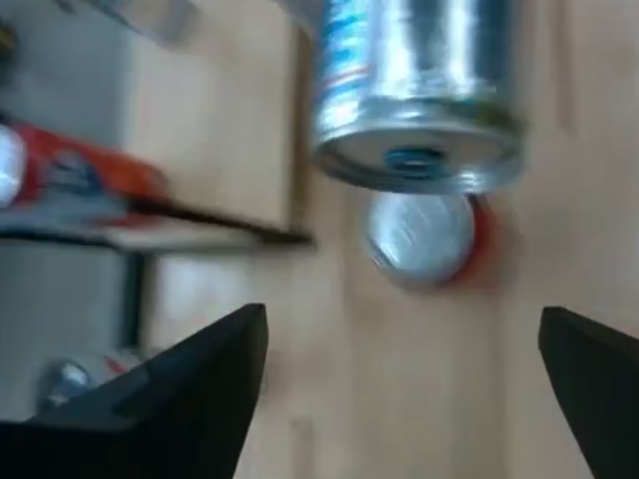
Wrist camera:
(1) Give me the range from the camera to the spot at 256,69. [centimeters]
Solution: approximately 40 cm
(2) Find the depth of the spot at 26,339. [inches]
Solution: approximately 82 in
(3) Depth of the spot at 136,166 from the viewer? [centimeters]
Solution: approximately 40 cm
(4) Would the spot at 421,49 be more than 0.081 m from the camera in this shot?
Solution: yep
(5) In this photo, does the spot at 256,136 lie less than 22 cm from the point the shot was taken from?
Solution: nope
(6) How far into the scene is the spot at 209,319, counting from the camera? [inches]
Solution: approximately 17 in
